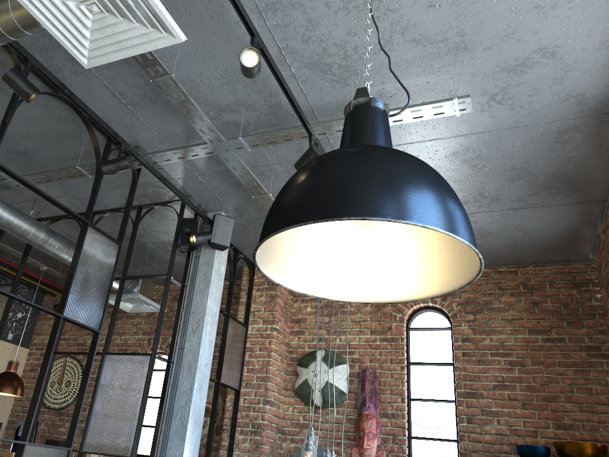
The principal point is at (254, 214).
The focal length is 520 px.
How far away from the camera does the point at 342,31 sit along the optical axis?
8.17 ft

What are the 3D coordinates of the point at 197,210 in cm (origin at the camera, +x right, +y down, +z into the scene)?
(-44, -3, 400)

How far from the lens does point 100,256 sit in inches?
130

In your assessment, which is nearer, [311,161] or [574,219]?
[311,161]

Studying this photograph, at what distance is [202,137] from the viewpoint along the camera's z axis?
3167 mm

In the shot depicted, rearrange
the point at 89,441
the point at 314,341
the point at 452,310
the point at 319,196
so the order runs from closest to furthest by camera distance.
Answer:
the point at 319,196 < the point at 89,441 < the point at 452,310 < the point at 314,341

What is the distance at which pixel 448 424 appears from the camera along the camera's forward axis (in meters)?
4.40

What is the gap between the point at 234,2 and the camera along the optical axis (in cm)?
221

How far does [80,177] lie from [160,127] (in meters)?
0.84

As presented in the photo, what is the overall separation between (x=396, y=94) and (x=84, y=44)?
163 cm

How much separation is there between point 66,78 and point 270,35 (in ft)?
4.13

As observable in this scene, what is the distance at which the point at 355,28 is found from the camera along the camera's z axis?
2464 mm

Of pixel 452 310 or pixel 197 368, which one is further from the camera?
pixel 452 310

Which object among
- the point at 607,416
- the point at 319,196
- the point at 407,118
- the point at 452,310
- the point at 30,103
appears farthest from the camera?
the point at 452,310

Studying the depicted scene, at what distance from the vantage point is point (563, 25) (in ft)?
7.62

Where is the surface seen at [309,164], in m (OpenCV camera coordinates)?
(0.13, -0.12, 1.22)

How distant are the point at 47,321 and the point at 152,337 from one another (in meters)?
1.71

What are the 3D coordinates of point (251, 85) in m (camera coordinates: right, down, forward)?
(-0.02, -0.72, 2.91)

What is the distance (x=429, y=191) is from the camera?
108 centimetres

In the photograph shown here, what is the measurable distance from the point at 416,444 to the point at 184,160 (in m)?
3.11

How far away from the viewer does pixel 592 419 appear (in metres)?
3.90

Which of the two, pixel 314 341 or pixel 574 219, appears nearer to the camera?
pixel 574 219

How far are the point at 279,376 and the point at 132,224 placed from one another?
1981 mm
